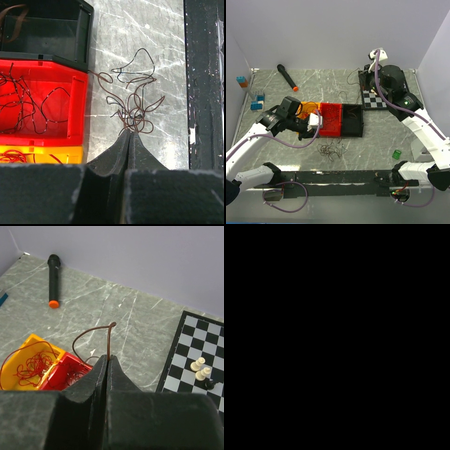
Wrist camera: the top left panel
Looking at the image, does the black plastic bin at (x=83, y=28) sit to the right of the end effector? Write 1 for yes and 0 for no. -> 0
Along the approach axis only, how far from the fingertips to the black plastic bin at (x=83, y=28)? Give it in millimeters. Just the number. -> 223
